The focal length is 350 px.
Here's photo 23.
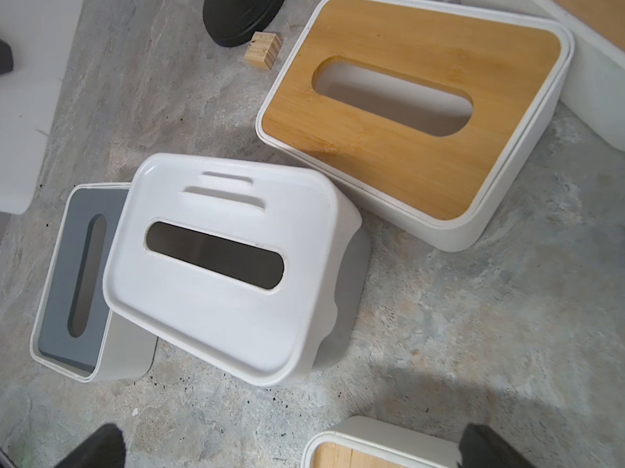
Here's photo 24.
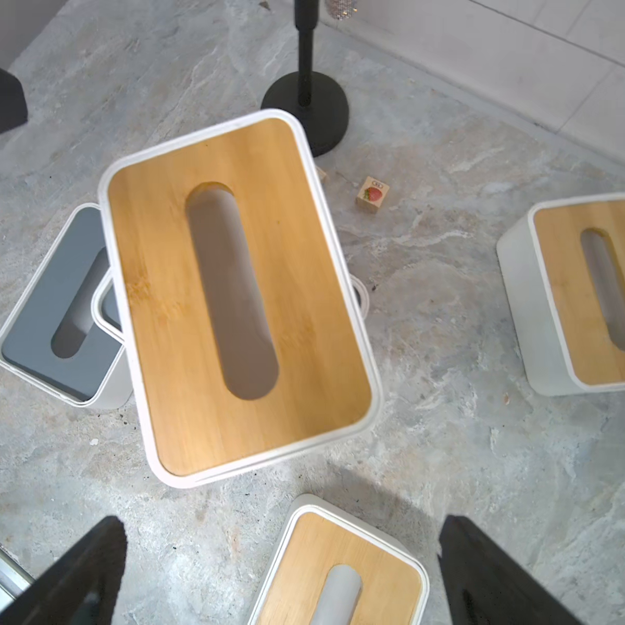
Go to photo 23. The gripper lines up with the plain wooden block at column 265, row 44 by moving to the left.
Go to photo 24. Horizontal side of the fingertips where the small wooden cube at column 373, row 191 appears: right
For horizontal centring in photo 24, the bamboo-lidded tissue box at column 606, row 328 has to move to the left.
